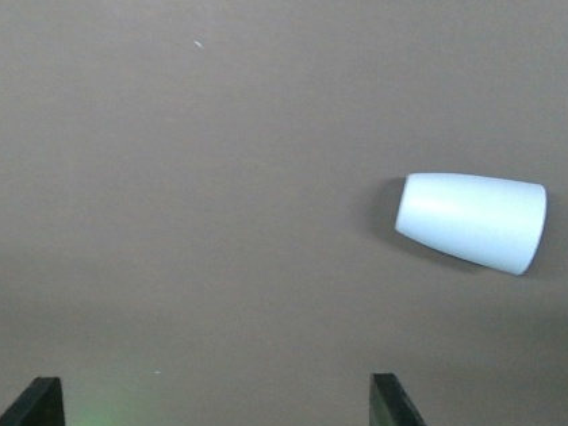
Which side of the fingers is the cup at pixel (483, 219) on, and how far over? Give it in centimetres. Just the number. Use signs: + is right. 19.5
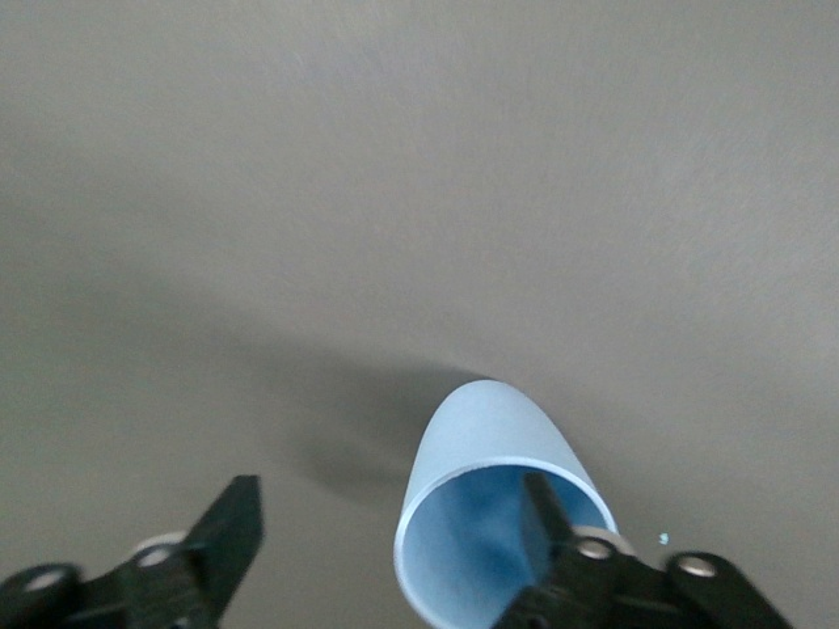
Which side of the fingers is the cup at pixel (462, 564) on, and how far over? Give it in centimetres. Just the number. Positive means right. 2.6
